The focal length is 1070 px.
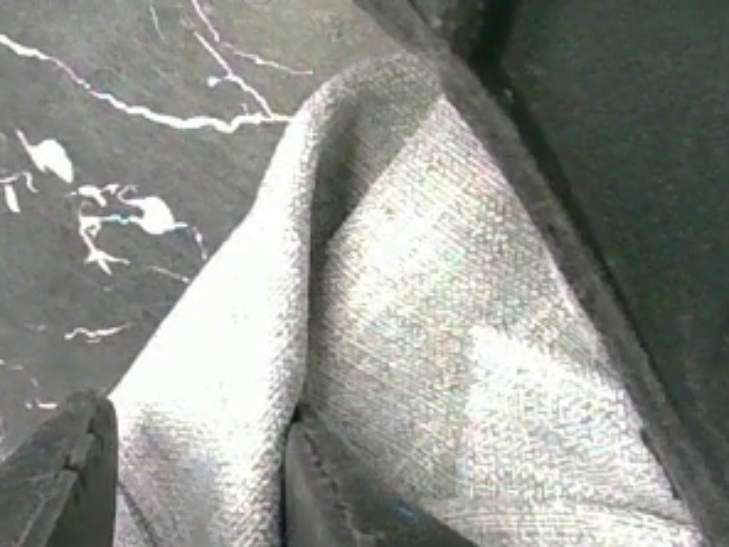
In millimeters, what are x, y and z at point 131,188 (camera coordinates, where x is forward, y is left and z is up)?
(178, 40, 14)

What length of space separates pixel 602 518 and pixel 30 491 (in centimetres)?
7.9

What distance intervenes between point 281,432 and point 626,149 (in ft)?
0.21

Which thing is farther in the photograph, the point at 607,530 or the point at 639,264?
the point at 607,530

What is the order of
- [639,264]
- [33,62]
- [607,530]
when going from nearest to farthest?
[639,264]
[607,530]
[33,62]

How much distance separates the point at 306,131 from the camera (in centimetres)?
16.2

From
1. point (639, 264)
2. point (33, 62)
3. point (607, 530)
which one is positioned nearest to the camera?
point (639, 264)

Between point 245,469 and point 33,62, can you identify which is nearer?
point 245,469

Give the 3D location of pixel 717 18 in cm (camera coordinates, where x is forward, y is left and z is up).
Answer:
(10.1, -3.1, 2.3)

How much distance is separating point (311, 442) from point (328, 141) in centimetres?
5.4

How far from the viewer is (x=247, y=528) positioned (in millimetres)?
147

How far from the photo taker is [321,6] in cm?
16.6

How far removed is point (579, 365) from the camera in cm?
14.7

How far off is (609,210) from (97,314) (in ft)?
0.33

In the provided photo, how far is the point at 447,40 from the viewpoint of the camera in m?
0.10

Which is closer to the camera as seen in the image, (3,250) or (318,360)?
(318,360)

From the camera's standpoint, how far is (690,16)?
0.332ft

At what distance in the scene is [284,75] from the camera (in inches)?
6.65

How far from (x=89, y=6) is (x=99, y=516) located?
9.3 cm

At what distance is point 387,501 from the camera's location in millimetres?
105

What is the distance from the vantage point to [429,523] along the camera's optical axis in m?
0.10

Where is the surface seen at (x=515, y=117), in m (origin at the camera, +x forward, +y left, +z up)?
(0.104, -0.014, 0.015)

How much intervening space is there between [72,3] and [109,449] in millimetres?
82
